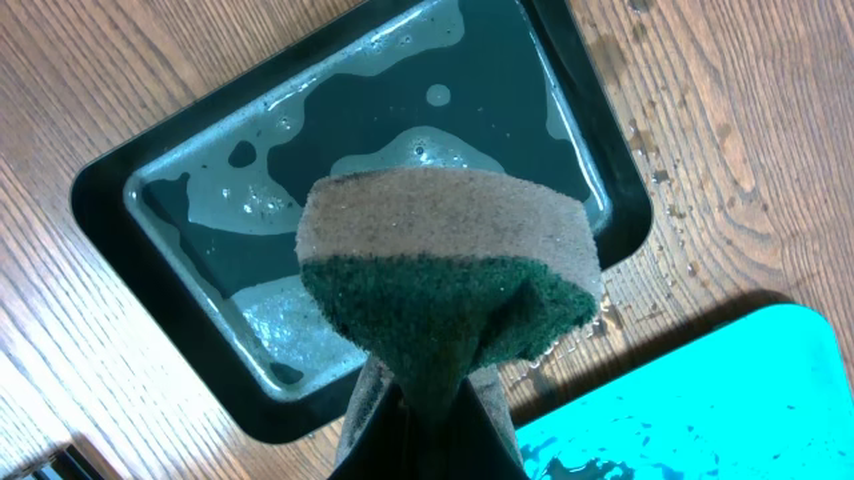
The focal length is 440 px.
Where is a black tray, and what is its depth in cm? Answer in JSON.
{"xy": [509, 60], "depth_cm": 25.2}
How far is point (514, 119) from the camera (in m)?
0.26
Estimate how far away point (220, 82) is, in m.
0.24
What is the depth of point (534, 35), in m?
0.25
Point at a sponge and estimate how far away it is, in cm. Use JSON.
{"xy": [449, 260], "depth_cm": 7.1}
